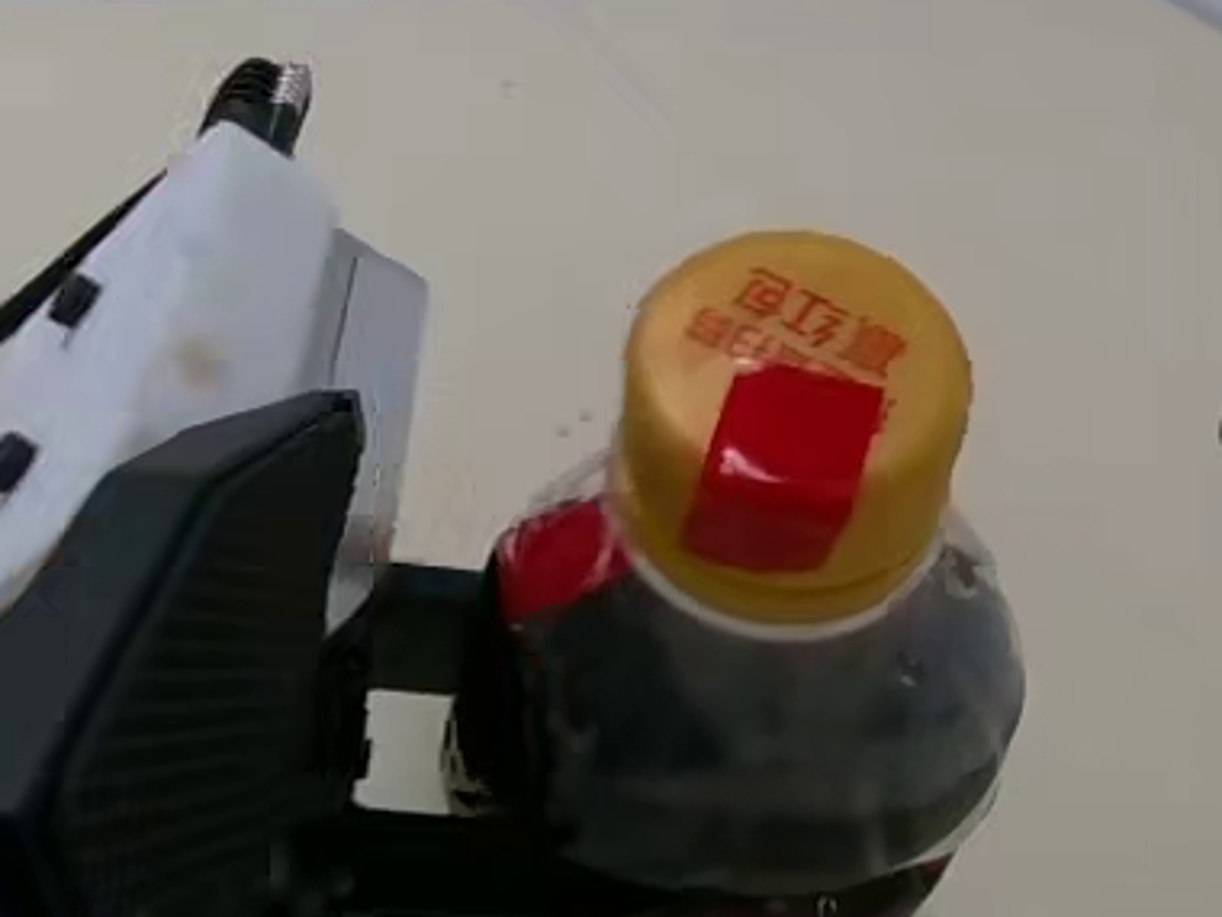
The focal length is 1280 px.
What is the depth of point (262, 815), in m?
0.078
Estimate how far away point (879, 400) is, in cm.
9.7
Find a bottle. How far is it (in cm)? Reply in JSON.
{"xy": [741, 677], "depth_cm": 11.9}
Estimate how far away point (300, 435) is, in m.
0.089
